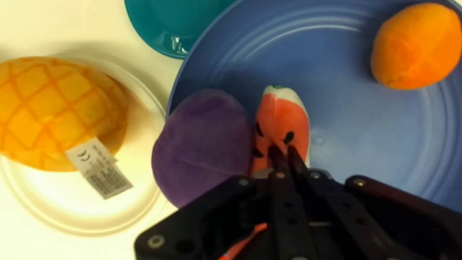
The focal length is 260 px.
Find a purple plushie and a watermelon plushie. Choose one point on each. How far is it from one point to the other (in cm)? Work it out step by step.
Purple plushie: pixel (204, 146), depth ≈ 15.8 cm
Watermelon plushie: pixel (283, 111), depth ≈ 16.2 cm
Offset across the image ≈ 5.2 cm
Depth offset = 16.2 - 15.8 = 0.4 cm
Straight-line distance = √(offset across the image² + depth offset²) = √(5.2² + 0.4²) = 5.2 cm
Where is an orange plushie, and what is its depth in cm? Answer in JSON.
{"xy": [416, 47], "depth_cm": 17.2}
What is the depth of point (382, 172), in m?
0.23
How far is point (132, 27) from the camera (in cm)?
23.2
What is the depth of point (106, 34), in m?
0.23
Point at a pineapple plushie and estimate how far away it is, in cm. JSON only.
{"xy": [59, 113], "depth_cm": 17.1}
